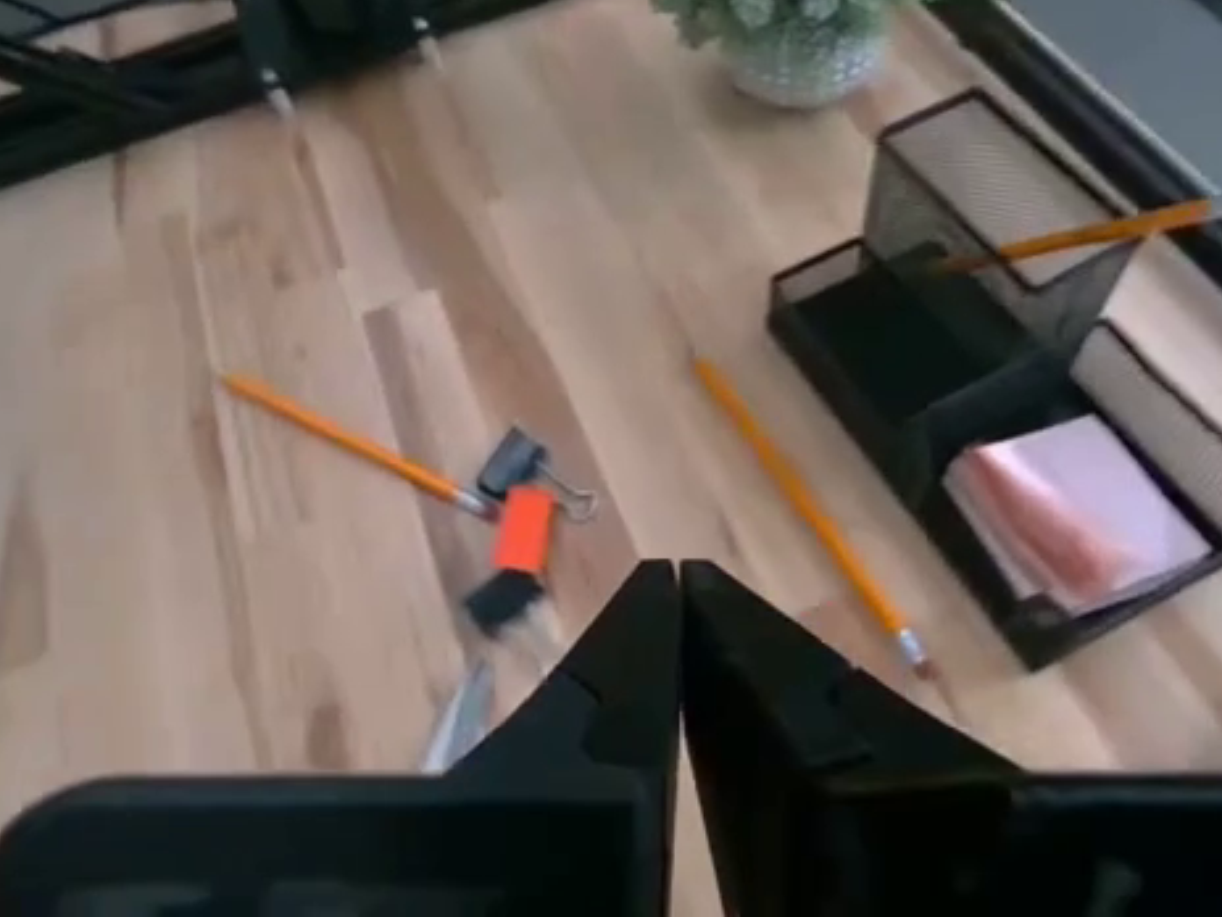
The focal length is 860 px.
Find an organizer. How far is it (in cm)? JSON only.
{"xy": [949, 362], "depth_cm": 39.9}
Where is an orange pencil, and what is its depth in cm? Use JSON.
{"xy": [780, 470], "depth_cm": 39.4}
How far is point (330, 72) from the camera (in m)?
0.572
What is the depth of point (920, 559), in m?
0.368
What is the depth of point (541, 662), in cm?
36.5
